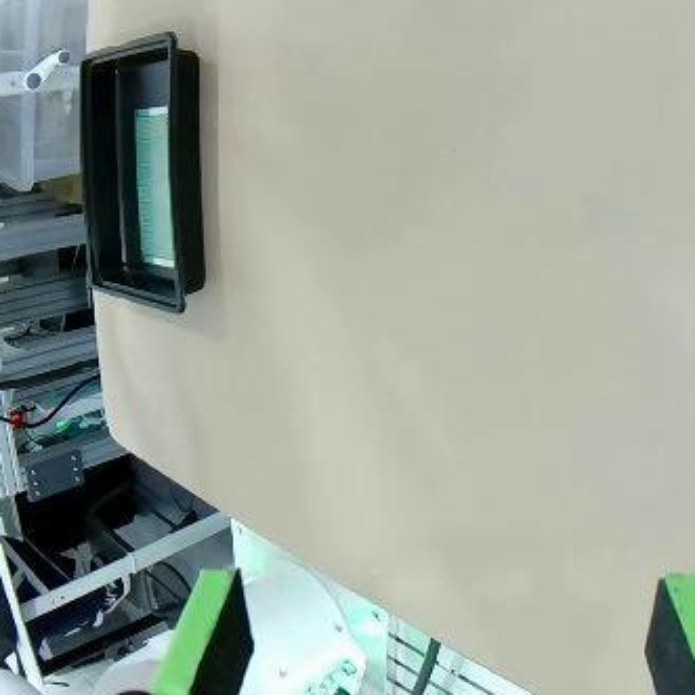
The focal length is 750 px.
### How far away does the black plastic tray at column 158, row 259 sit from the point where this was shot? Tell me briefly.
It's 543 mm away.

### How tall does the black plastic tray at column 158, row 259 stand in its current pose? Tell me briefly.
It's 29 mm tall.

